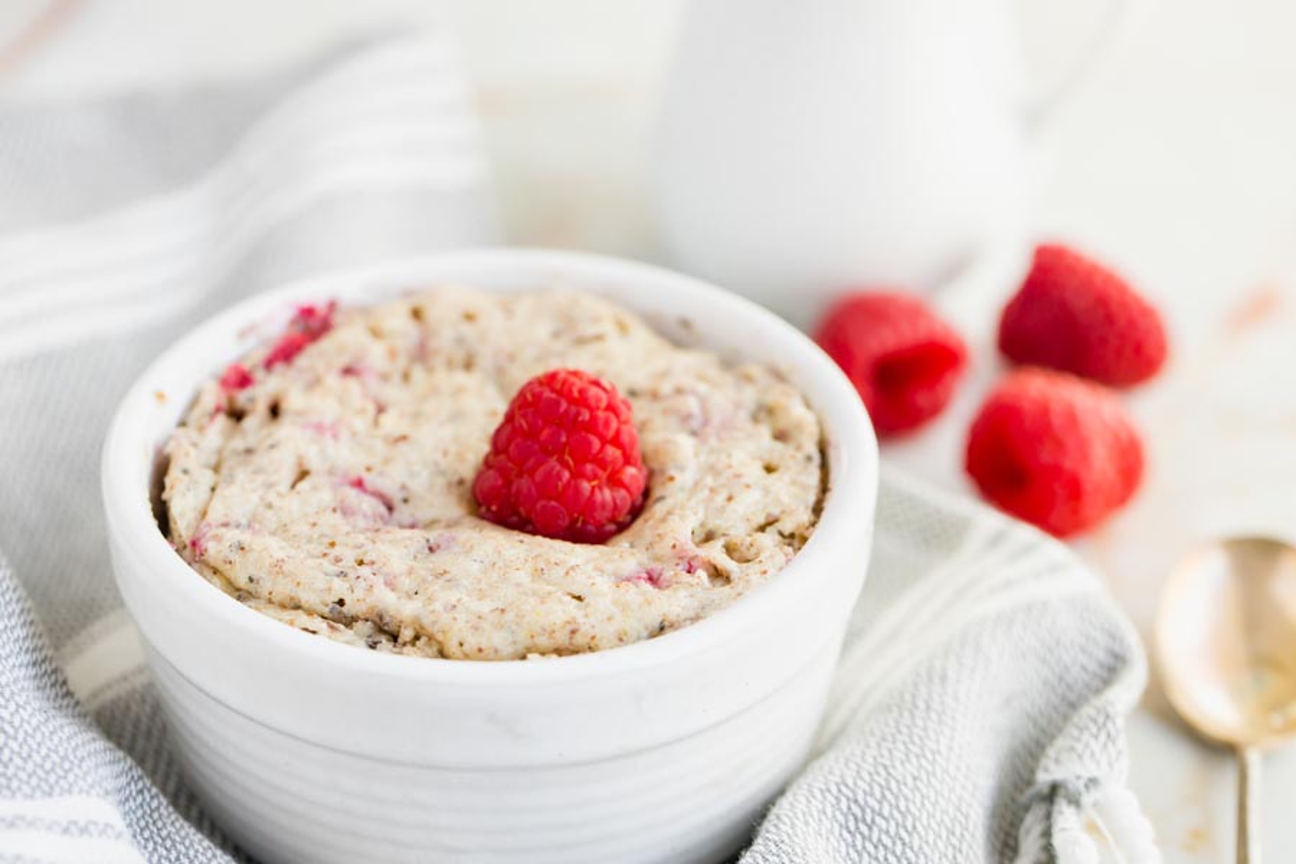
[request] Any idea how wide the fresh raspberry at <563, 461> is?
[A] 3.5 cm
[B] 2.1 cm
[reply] [B] 2.1 cm
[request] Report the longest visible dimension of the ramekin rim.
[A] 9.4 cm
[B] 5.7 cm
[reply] [A] 9.4 cm
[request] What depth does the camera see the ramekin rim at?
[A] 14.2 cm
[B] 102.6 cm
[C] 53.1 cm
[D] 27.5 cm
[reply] [D] 27.5 cm
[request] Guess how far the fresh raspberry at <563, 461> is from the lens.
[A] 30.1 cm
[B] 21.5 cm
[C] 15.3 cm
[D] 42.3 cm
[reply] [A] 30.1 cm
